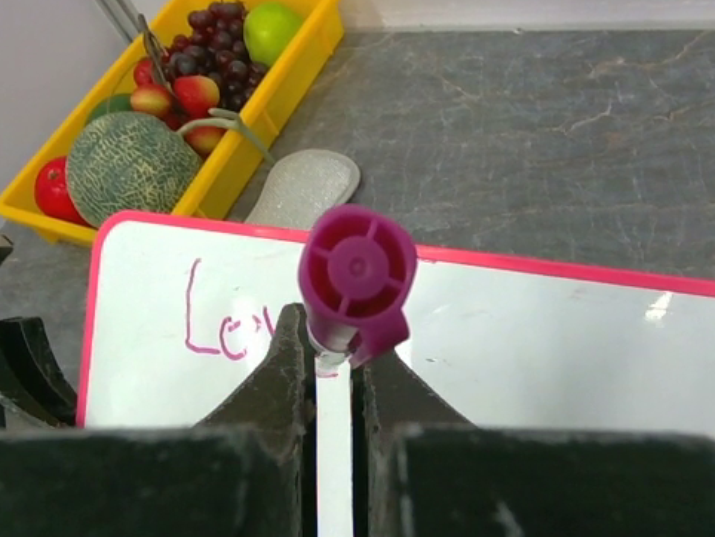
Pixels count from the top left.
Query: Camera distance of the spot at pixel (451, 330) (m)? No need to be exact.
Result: Roughly 0.24 meters from the viewpoint.
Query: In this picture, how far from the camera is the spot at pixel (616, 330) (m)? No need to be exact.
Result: Its depth is about 0.21 meters.
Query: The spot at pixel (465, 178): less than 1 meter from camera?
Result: Yes.
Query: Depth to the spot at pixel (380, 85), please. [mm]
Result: It's 594 millimeters away.
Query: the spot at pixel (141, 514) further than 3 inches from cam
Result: No.
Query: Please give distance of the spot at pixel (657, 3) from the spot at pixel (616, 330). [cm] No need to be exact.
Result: Around 45 centimeters, point to point.
